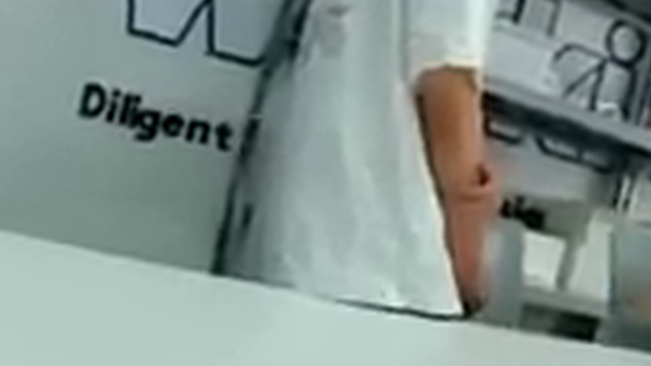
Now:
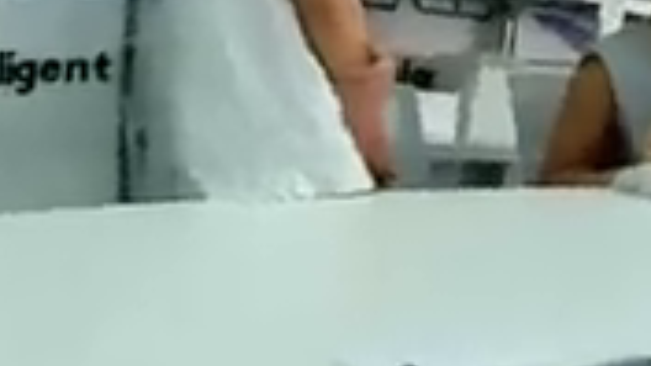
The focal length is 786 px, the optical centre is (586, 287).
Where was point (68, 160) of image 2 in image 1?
[174, 218]
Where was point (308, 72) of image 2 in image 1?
[420, 183]
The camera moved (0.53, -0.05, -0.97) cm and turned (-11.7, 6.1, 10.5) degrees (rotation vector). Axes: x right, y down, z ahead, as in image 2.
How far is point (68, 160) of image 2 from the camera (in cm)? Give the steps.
In image 1: (174, 218)
Lens distortion: too large to triangulate
Depth ~ 204.8 cm
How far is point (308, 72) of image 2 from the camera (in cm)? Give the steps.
In image 1: (420, 183)
Lens distortion: too large to triangulate
Depth ~ 91.2 cm
